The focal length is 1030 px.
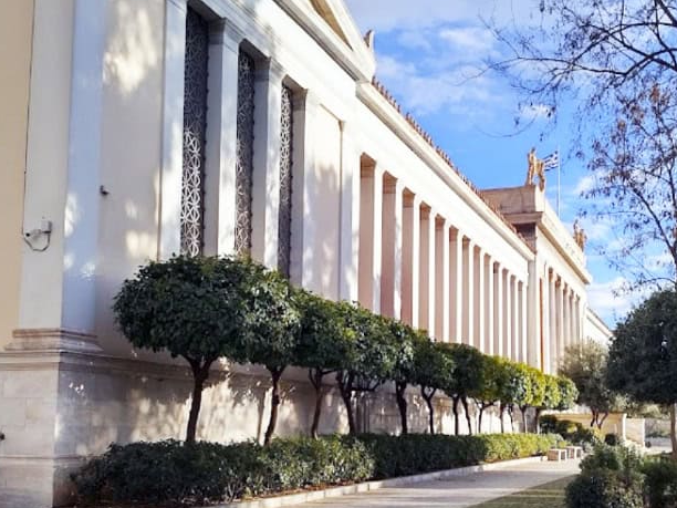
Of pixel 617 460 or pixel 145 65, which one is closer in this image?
pixel 617 460

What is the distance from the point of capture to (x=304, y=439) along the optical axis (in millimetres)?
18804

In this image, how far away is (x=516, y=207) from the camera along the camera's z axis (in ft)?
187

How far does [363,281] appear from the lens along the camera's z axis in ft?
96.5

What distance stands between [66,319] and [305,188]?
1025 centimetres

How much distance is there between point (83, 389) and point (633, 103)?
27.3ft

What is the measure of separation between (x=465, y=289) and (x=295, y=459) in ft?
83.6

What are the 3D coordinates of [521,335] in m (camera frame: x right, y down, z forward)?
(9.43, 4.22, 53.21)

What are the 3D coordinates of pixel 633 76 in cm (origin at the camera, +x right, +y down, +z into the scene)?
(353, -212, 1235)

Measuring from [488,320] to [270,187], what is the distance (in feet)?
82.4

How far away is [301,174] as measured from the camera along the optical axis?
939 inches

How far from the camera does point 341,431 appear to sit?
25047 millimetres

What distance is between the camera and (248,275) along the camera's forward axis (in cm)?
1564

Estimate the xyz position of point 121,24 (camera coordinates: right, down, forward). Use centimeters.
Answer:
(-346, -364, 1649)

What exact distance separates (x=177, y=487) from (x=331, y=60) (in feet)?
47.6

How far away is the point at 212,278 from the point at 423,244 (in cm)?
2190

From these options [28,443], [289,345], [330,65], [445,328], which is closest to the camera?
[28,443]

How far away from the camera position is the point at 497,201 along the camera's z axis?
192ft

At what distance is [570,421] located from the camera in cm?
5504

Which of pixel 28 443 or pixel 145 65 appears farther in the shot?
pixel 145 65

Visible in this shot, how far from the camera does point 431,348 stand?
83.4 ft

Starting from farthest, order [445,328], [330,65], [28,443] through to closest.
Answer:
1. [445,328]
2. [330,65]
3. [28,443]

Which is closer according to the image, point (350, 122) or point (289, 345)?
point (289, 345)
